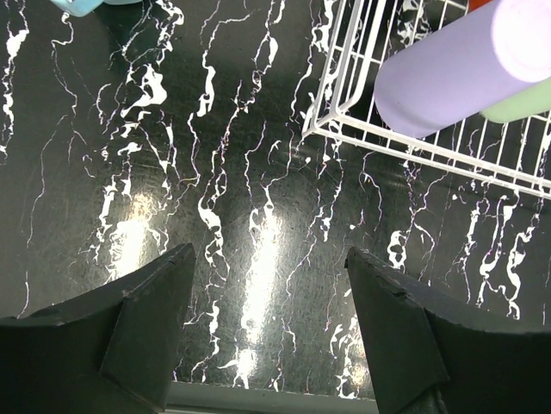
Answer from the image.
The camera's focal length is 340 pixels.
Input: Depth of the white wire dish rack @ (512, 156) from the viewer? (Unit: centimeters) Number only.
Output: 41.8
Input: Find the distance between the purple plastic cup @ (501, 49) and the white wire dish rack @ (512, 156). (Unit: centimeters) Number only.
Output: 26.3
